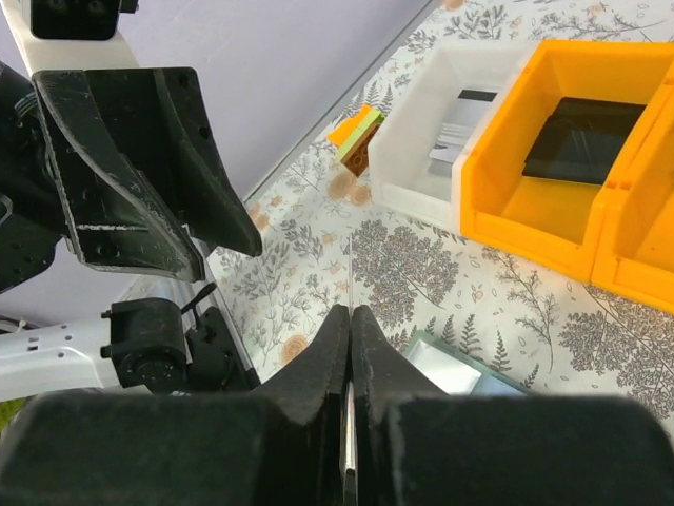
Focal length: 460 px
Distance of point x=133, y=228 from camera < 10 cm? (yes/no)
no
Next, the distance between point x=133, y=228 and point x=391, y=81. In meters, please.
roughly 0.485 m
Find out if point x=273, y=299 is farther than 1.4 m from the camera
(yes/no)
no
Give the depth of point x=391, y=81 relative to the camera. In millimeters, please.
roughly 626 mm
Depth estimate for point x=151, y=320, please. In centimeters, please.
roughly 47.1 cm
